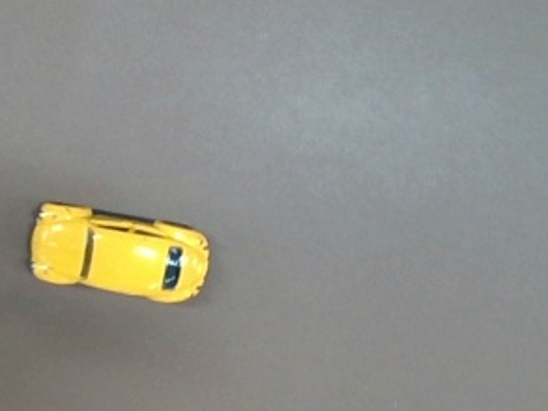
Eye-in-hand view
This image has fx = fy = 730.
sensor-to-point at column 201, row 6 distance - 43.0 cm
less depth (the point at column 547, row 398 vs the point at column 38, row 266) - the point at column 38, row 266
the point at column 225, row 232 depth value - 44.4 cm
the point at column 94, row 400 depth from viewpoint - 44.4 cm
sensor-to-point at column 176, row 303 distance - 44.4 cm
viewer distance to the point at column 391, row 109 - 44.7 cm
est. distance the point at column 225, row 232 to the point at column 176, row 303 - 5.4 cm
